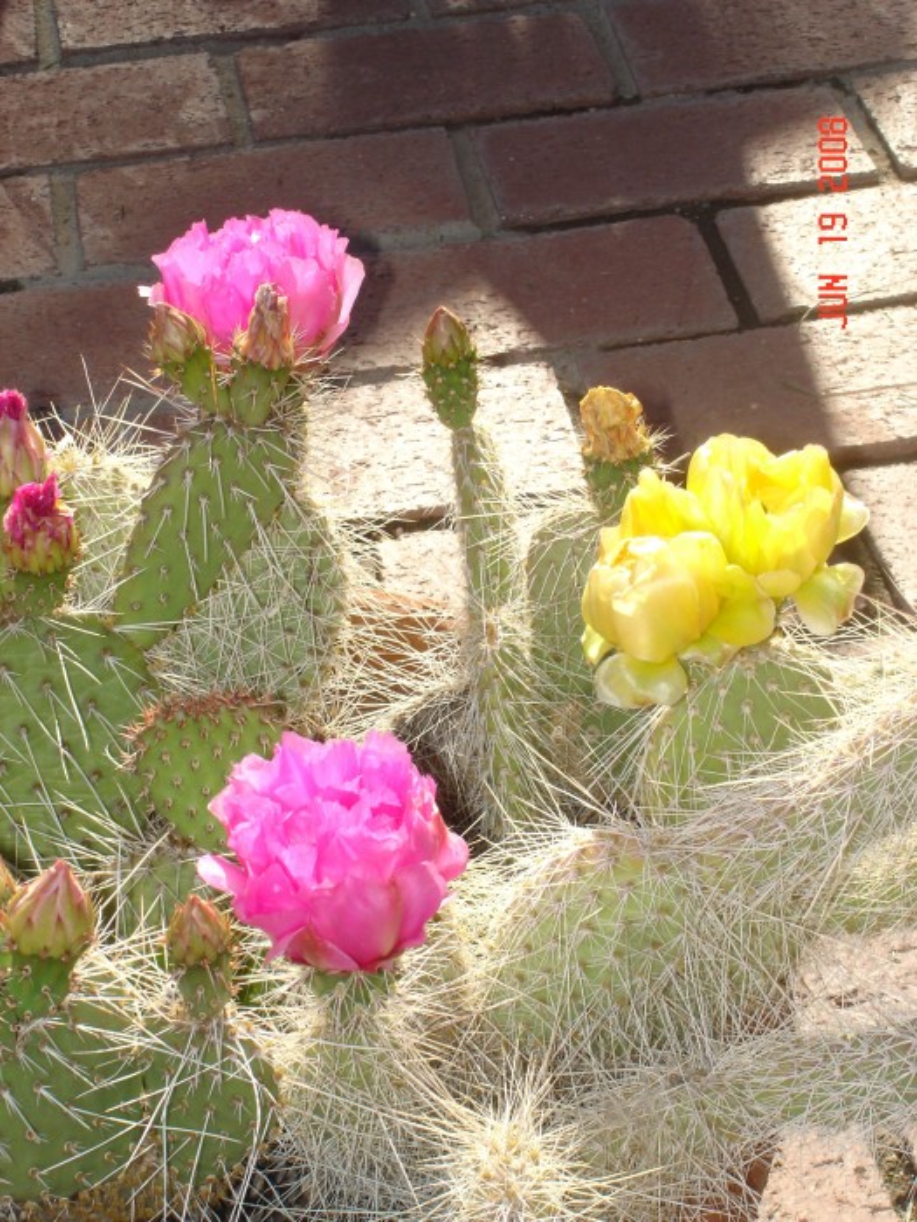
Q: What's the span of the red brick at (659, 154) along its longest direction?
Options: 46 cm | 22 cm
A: 22 cm
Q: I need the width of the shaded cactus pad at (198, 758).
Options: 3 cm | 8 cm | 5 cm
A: 5 cm
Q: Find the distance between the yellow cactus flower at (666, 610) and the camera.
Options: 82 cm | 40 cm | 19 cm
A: 82 cm
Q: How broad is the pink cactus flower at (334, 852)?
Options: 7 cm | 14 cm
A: 7 cm
